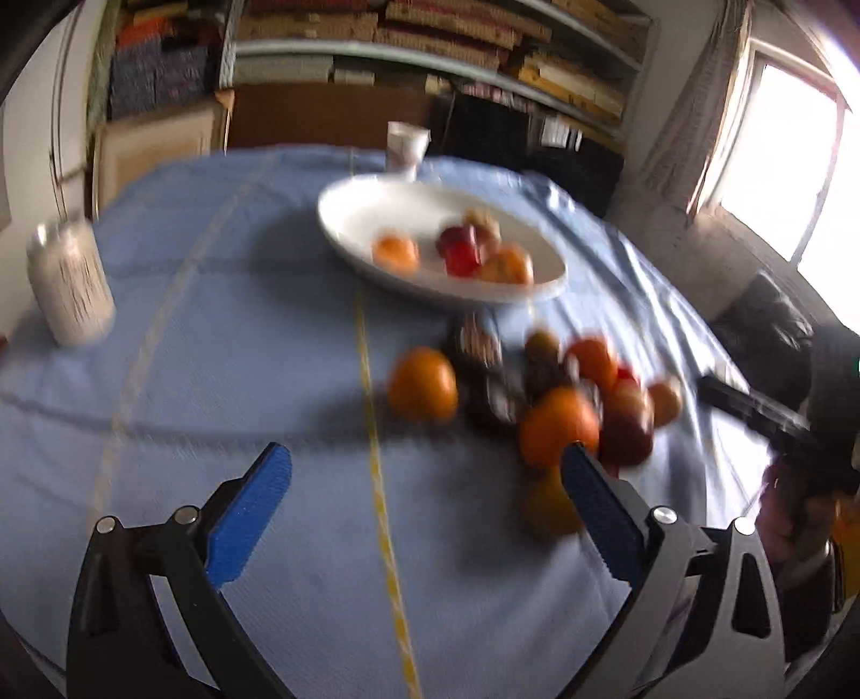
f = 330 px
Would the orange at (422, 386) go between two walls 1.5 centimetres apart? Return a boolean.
false
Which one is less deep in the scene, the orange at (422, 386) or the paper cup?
the orange
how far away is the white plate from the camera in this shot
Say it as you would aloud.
thirty-three centimetres
